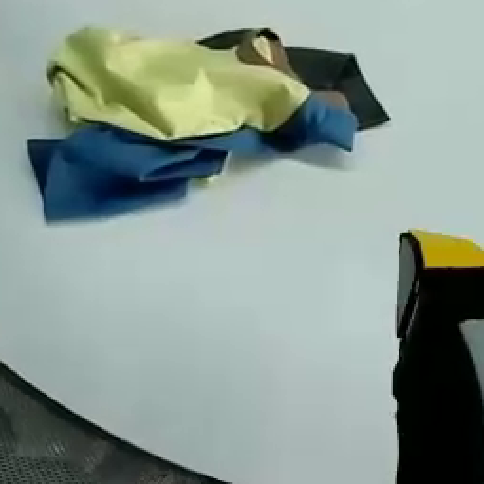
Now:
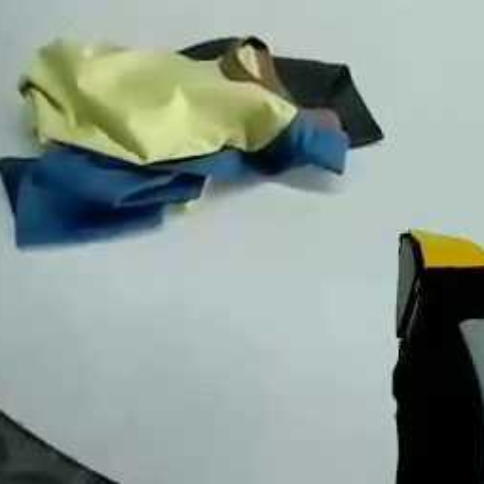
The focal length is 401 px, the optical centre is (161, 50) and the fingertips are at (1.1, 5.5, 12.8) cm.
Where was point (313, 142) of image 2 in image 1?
[325, 121]
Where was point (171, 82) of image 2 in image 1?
[194, 65]
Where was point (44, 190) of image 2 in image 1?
[74, 167]
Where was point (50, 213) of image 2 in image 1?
[79, 189]
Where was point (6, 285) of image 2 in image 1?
[33, 260]
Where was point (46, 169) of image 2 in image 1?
[75, 147]
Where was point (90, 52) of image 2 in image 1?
[117, 37]
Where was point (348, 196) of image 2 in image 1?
[358, 173]
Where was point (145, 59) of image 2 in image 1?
[167, 47]
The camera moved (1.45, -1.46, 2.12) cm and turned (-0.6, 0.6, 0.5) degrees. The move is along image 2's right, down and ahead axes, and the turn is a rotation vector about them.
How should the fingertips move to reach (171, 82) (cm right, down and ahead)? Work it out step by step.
In image 1: (194, 65)
Lens distortion: small
Corrected for the turn = (194, 65) rotated by (0.6, -0.6, -0.5) degrees = (190, 61)
Parallax in y = 61 - 82 = -21 px
Pixels from centre = 61 - 50 = 11 px
Depth = (focal length · move down - pixels from centre · move ahead) / parallax = (401 · (-1.46) - 11 · 2.12) / (-21) = (-585.46 - 23.32) / (-21) = -608.78 / (-21) = 29.0 cm
Right of the camera = (x - centre x) · depth / focal length = (171 - 161) · 29.0 / 401 = 0.7 cm
Down from the camera = (y - centre y) · depth / focal length = (82 - 50) · 29.0 / 401 = 2.3 cm
From the fingertips = (right, down, depth) - fingertips = (0.7, 2.3, 29.0) - (1.1, 5.5, 12.8) = (-0.4, -3.2, 16.2) cm
Between the fingers? no
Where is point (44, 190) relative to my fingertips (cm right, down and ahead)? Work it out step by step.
In image 1: (74, 167)
Lens distortion: too large to triangulate
Estimated depth ≈ 25.7 cm
Right of the camera ≈ -8.1 cm
Down from the camera ≈ 9.7 cm
From the fingertips = (right, down, depth) - fingertips = (-8.1, 9.7, 25.7) - (1.1, 5.5, 12.8) = (-9.2, 4.2, 12.9) cm
Between the fingers? no
